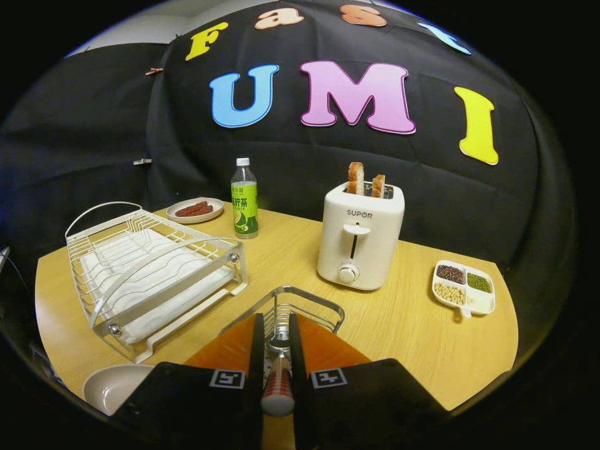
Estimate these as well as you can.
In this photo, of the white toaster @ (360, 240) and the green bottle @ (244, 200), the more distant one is the green bottle.
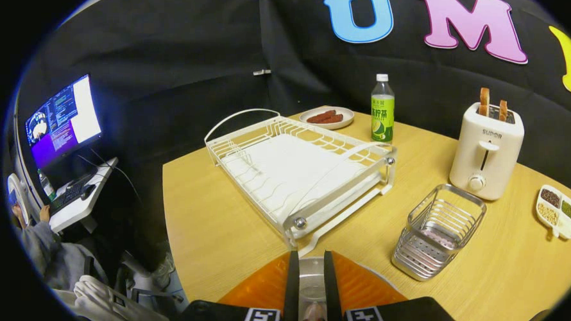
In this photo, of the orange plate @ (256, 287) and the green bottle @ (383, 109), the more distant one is the green bottle.
